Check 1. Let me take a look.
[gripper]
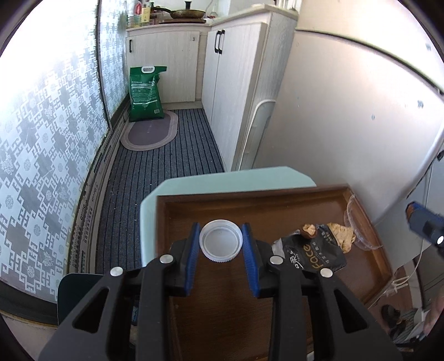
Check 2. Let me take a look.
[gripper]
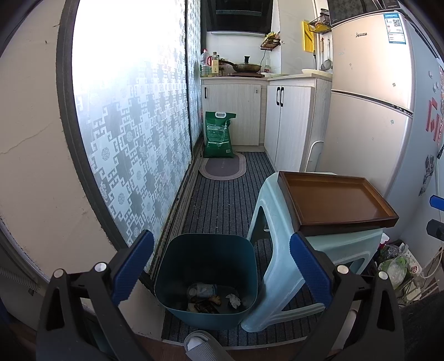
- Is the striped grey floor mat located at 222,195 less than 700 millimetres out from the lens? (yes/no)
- No
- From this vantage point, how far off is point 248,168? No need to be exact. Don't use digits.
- One thousand three hundred sixty-eight millimetres
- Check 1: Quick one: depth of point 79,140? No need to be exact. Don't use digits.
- Four hundred eighty millimetres
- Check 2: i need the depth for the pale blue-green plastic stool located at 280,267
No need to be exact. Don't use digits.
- Two hundred sixty-five millimetres
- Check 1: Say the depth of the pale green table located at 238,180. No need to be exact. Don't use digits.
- Two hundred thirty-one millimetres
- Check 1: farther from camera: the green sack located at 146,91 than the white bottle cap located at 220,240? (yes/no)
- Yes
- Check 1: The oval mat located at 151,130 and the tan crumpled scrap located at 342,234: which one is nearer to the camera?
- The tan crumpled scrap
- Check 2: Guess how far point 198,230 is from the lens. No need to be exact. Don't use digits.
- Eight hundred twenty-four millimetres
